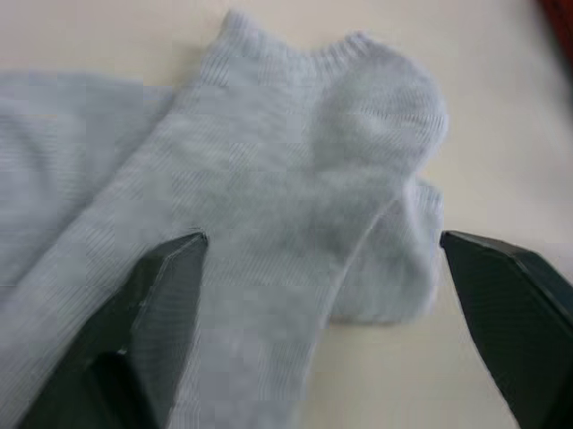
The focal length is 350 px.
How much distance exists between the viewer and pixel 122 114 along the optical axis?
0.107 metres

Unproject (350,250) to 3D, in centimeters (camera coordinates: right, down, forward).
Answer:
(2.0, 1.2, 10.8)

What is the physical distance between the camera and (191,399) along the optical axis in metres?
0.086

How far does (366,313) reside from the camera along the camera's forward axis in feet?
0.362

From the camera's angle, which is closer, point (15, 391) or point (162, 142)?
point (15, 391)

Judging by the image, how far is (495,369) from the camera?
0.075 m

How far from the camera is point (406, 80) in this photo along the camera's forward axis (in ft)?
0.442

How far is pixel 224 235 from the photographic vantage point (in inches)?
4.04

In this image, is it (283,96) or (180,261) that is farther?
(283,96)

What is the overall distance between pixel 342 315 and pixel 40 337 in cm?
7.8

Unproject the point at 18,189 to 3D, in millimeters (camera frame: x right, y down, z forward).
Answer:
(-69, -6, 89)

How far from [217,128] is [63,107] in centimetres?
4.4

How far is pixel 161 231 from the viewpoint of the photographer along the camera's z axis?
9.5 centimetres

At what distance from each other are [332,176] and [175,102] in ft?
0.180

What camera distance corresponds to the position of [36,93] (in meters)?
0.097

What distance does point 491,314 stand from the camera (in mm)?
76

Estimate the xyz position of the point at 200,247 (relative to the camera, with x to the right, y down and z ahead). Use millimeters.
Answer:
(-21, 8, 85)

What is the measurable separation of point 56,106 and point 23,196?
0.028 meters

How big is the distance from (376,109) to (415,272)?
0.196ft

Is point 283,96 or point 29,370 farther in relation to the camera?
point 283,96

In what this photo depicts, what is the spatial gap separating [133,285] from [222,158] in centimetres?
5.1
